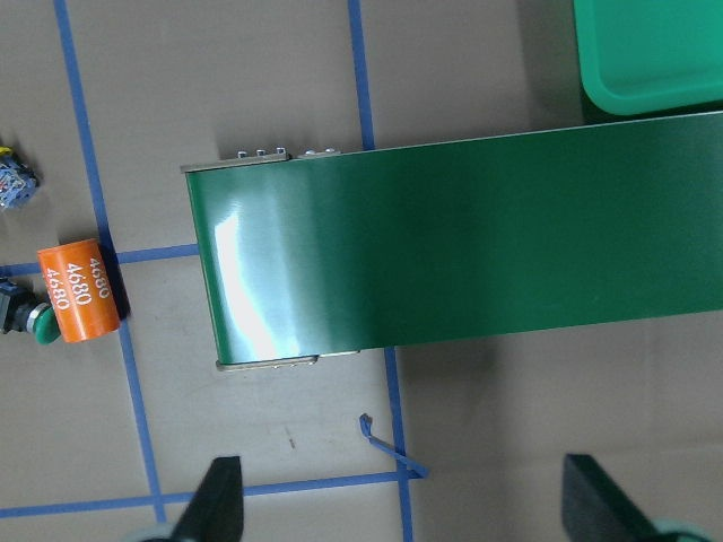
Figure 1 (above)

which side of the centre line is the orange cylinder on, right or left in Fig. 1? left
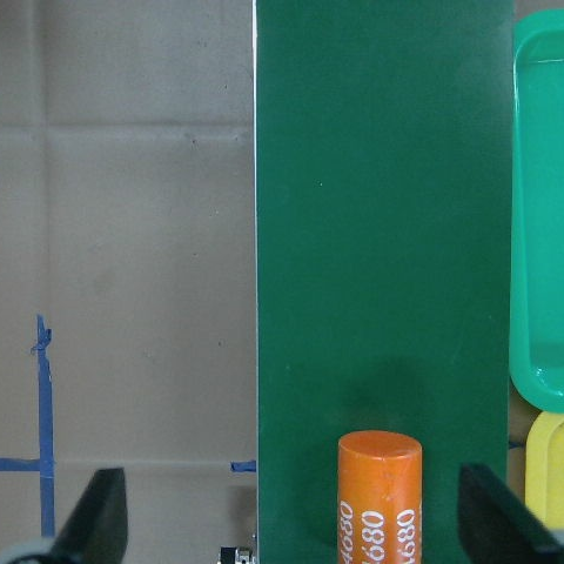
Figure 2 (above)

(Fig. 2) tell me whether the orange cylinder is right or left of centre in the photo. right
